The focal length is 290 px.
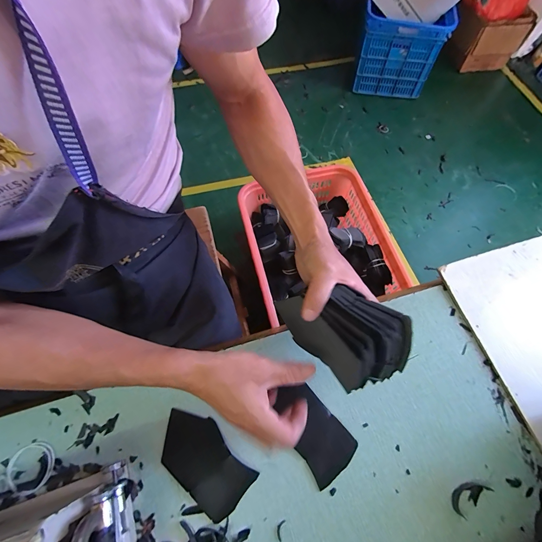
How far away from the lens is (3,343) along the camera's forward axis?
25.1 centimetres

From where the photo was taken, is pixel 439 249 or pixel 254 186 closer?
pixel 254 186

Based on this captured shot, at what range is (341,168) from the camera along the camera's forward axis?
1179 mm

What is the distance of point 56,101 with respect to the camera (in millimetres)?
158

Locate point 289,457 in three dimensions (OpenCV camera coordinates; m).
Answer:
(0.024, 0.246, 0.379)

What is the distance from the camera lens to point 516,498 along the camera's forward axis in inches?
14.27

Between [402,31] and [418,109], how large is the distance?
0.430m

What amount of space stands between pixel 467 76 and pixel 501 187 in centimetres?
98.3

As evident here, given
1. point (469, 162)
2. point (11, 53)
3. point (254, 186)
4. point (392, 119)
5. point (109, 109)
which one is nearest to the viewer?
point (11, 53)

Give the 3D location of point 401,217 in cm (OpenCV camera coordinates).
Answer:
(68.0, -27.9, 149.1)

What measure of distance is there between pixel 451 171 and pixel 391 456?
168.5 cm

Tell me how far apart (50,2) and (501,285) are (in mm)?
594

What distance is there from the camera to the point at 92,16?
15.7 centimetres

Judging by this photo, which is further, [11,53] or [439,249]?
[439,249]

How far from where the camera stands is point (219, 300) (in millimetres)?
483

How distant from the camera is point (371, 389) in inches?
16.15

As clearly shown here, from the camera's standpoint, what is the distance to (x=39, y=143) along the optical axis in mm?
179

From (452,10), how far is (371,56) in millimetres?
450

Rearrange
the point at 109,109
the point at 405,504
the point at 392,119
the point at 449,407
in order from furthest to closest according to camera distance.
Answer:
1. the point at 392,119
2. the point at 449,407
3. the point at 405,504
4. the point at 109,109

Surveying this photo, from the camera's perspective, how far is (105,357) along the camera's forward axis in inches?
10.60

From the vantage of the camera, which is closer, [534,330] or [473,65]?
[534,330]

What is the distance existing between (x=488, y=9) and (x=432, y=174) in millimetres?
1125

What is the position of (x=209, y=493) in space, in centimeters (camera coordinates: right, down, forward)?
(-7.9, 28.5, 36.7)
